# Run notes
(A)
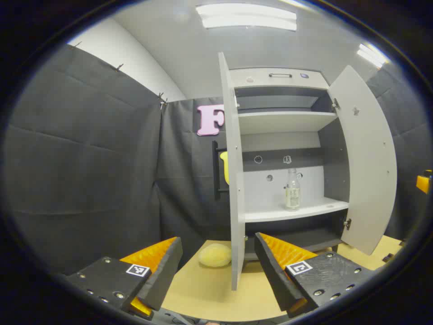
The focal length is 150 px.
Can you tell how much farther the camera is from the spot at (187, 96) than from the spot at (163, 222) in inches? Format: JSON {"result_in": 87.0}
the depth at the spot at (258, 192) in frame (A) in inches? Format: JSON {"result_in": 31.3}
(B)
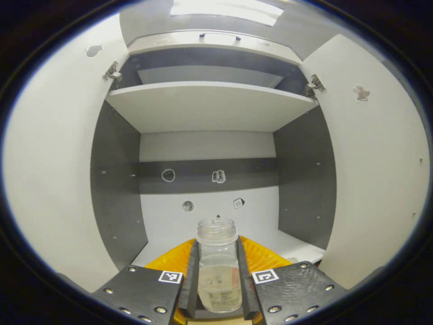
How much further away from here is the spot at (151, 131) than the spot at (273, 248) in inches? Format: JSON {"result_in": 4.3}
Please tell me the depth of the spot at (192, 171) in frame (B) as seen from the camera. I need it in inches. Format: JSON {"result_in": 19.1}
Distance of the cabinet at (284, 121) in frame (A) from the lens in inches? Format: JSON {"result_in": 24.9}
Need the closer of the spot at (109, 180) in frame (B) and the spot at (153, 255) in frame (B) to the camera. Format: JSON {"result": "spot at (109, 180) in frame (B)"}
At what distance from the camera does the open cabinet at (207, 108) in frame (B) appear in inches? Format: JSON {"result_in": 13.6}
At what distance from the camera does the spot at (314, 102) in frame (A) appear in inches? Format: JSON {"result_in": 25.6}
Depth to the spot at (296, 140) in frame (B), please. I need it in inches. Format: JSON {"result_in": 16.3}
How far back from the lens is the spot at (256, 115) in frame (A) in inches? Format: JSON {"result_in": 22.5}
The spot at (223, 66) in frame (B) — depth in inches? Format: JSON {"result_in": 13.6}
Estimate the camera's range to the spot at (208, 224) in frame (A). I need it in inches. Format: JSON {"result_in": 39.2}
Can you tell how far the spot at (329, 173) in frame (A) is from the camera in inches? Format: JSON {"result_in": 25.2}
